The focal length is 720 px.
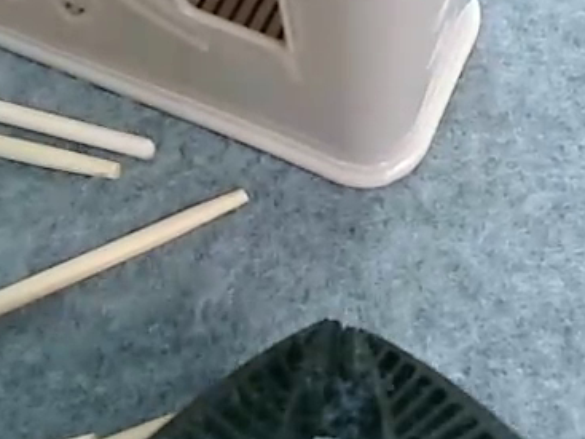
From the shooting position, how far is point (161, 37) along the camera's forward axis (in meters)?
0.158

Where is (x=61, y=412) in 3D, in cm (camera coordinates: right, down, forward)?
(-5.3, 4.4, 17.6)

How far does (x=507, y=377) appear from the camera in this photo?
0.552 feet

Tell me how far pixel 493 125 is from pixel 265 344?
81 millimetres

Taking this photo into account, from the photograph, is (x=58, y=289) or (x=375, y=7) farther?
(x=58, y=289)

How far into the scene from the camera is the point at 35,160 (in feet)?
0.627

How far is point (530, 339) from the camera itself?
0.170m

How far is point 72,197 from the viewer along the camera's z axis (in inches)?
7.53

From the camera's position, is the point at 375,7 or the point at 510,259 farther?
the point at 510,259

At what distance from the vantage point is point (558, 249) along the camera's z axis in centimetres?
17.6

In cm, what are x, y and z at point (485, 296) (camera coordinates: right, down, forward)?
(4.7, 1.9, 17.4)

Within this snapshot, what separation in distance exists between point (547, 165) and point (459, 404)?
96 mm

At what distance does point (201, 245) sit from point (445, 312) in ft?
0.205

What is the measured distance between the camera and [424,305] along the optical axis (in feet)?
0.574

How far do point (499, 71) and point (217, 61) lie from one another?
8.0 centimetres

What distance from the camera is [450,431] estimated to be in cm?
10.0

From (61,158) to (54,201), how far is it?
0.011 metres

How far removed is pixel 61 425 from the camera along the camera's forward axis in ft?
0.574

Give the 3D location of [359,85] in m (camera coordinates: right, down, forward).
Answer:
(0.013, -0.026, 0.140)

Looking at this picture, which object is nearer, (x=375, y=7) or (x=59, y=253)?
(x=375, y=7)

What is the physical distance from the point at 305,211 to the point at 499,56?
0.068 m
